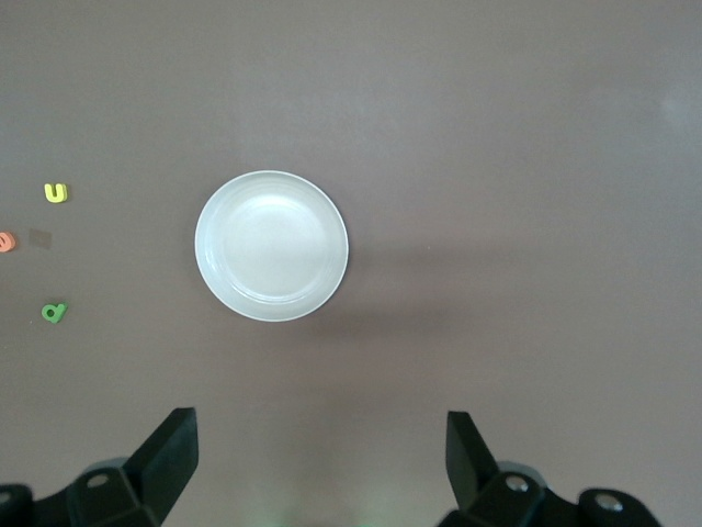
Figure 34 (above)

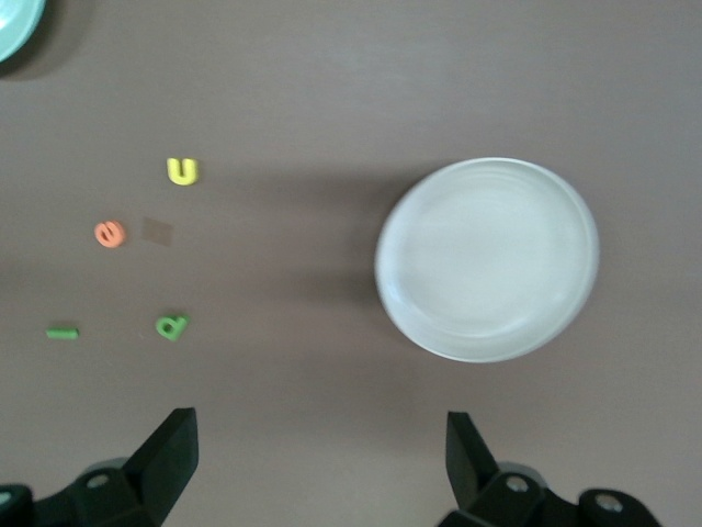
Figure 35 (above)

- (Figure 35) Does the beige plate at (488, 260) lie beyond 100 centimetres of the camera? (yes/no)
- No
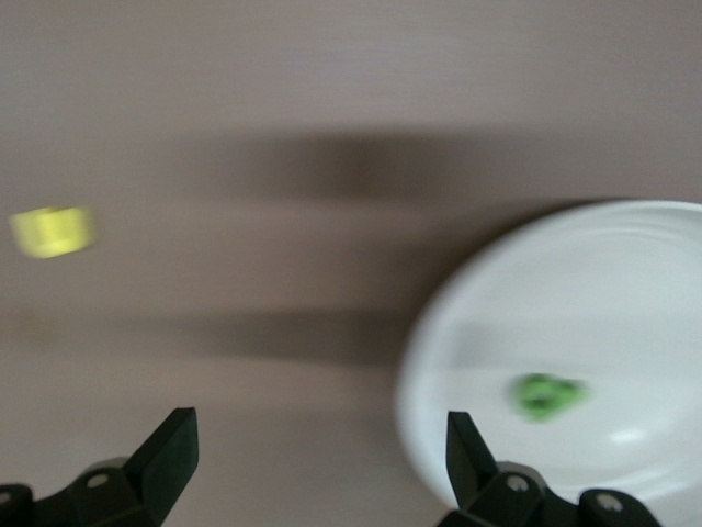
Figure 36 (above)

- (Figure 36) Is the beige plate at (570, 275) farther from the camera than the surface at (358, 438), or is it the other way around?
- The surface at (358, 438)
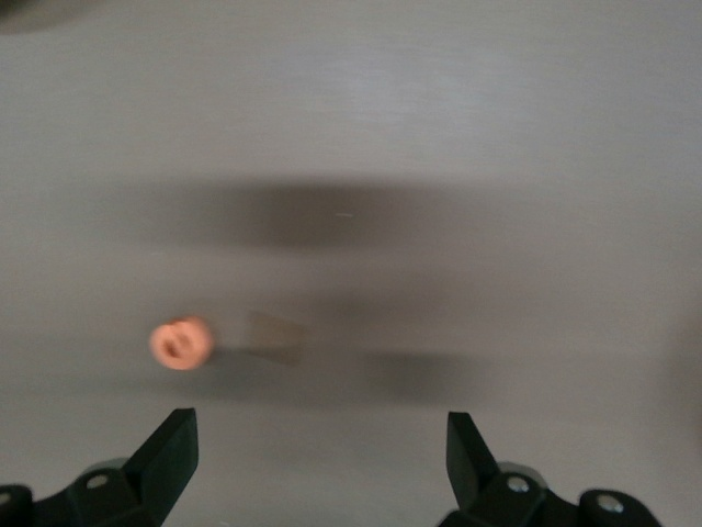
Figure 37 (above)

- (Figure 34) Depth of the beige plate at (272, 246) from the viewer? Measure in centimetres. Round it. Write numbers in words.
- Fifty-seven centimetres
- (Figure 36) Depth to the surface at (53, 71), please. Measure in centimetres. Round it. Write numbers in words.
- Twenty centimetres
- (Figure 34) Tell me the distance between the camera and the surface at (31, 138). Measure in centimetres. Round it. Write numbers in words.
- Fifty-four centimetres
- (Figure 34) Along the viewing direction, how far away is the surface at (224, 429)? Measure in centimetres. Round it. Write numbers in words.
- Sixty-three centimetres
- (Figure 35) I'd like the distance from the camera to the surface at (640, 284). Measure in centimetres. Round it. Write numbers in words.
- Forty-one centimetres
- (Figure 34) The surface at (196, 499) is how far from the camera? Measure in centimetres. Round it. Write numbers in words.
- Sixty-five centimetres
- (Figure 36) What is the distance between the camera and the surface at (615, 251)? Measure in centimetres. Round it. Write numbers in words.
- Twenty centimetres
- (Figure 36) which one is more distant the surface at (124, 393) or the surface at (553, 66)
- The surface at (124, 393)
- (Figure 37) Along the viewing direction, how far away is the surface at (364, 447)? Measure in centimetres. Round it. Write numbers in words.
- Twenty-two centimetres
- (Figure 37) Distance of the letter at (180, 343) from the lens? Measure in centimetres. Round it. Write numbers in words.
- Twenty-one centimetres
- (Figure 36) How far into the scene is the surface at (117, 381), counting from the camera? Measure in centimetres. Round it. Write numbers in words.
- Twenty-six centimetres
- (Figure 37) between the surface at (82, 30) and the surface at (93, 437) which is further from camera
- The surface at (93, 437)
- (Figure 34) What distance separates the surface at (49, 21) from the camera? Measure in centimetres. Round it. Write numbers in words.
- Fifty-two centimetres
